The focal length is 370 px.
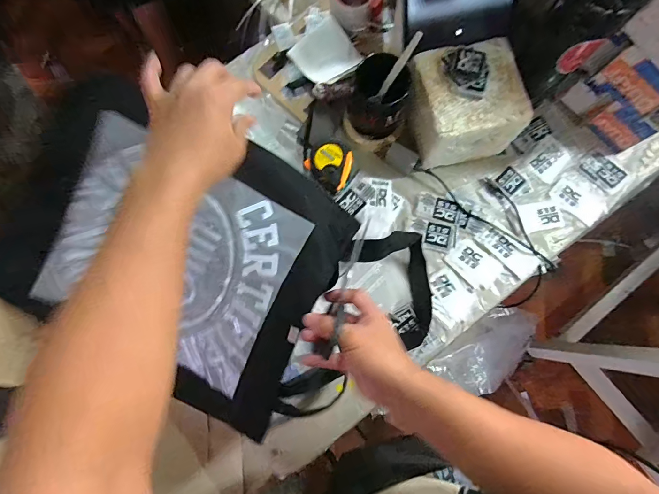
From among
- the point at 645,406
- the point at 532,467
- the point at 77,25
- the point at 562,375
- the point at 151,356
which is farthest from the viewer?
the point at 77,25

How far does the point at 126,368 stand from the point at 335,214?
0.31 m

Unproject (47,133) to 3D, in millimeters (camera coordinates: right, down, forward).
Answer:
(-1302, -523, 1689)

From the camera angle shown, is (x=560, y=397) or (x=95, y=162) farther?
(x=560, y=397)

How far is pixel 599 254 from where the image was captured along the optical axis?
4.304 feet

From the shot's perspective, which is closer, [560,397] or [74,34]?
[560,397]

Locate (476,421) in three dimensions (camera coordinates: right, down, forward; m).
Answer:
(0.142, 0.169, 0.354)

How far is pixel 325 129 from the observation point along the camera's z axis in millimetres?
611

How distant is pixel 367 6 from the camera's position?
61.3 centimetres

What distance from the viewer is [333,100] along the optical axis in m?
0.60

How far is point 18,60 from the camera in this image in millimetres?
1557

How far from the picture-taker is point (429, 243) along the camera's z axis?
581mm

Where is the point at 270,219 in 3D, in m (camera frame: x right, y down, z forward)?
(-0.075, -0.034, 0.468)

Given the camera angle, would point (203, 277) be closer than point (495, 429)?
No

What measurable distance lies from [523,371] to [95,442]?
55.43 inches

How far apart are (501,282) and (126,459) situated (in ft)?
1.72

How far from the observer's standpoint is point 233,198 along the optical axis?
0.48 metres

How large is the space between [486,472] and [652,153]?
23.52 inches

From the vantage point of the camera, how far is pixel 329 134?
61.3 centimetres

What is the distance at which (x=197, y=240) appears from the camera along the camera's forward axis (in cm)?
48.9

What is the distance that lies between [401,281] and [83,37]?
5.970 ft

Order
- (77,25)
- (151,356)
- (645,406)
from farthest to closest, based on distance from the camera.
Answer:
(77,25) → (645,406) → (151,356)

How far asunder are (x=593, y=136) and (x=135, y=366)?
728 millimetres
